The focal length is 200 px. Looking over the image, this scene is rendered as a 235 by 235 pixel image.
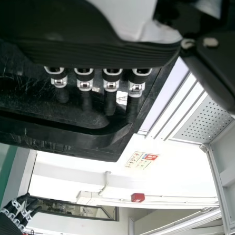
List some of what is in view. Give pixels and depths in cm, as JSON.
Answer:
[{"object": "handle", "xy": [48, 127], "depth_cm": 22.0}]

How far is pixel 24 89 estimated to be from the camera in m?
0.193

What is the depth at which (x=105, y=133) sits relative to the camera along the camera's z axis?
0.741ft

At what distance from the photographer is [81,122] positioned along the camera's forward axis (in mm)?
226

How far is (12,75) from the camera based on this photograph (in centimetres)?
18.0

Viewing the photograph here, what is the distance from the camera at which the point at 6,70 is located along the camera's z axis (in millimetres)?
175

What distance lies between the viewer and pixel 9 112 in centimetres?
21.1

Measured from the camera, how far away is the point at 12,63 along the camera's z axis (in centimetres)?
17.2

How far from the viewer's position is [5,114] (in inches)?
8.27

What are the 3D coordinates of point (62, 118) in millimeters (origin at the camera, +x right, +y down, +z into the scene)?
(-60, 2, 221)

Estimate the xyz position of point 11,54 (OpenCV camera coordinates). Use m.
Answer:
(-0.096, -0.058, 0.164)
